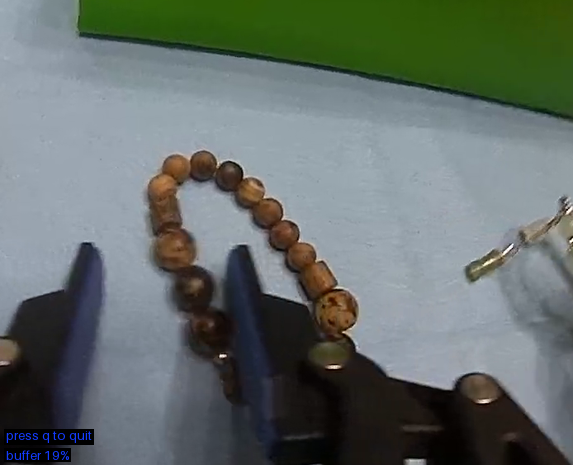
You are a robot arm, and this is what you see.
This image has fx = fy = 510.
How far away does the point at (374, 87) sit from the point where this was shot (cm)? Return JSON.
{"result_cm": 18.8}
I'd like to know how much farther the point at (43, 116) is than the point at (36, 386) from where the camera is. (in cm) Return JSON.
{"result_cm": 6.2}
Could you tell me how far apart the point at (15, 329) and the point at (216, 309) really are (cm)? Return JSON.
{"result_cm": 5.4}
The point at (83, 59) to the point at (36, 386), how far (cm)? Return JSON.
{"result_cm": 11.6}
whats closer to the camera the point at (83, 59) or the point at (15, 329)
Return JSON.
{"result": "point at (15, 329)"}
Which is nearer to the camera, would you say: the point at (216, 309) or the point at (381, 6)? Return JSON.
{"result": "point at (216, 309)"}
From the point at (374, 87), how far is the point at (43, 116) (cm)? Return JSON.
{"result_cm": 12.1}
